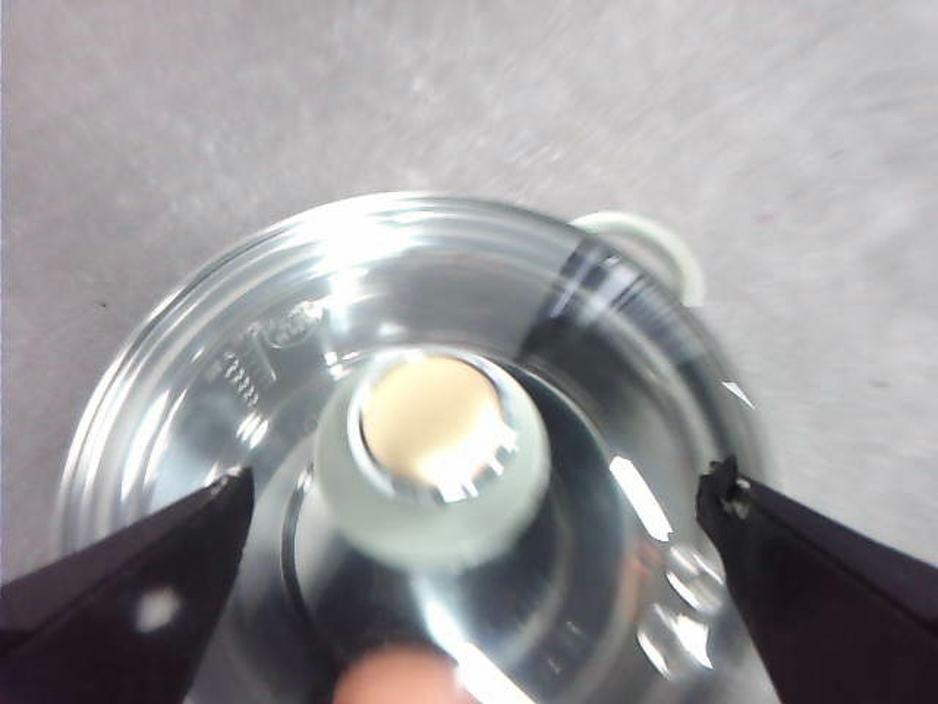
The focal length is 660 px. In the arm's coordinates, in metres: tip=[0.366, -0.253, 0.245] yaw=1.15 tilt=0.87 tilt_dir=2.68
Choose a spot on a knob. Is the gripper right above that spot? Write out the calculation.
Knob: pixel (431, 462)
Where the gripper would land: (470, 567)
Offset right in the picture ≈ -0.012 m
Offset up in the picture ≈ 0.022 m
Picture right, in the arm's axes = (cos(yaw), sin(yaw)) = (cos(1.15), sin(1.15)) = (0.408, 0.913)
Picture up, in the arm's axes = (-sin(yaw), cos(yaw)) = (-0.913, 0.408)
Move = offset right × picture right + offset up × picture up = -0.012 × (0.408, 0.913) + 0.022 × (-0.913, 0.408) = (-0.025, -0.002) m
New position = tip + move = (0.366, -0.253) + (-0.025, -0.002) = (0.341, -0.255) m
Distance to move = √((-0.025)² + (-0.002)²) = 0.025 m
Lined up (within 0.02 m)? 0.025 ≥ 0.02, so no
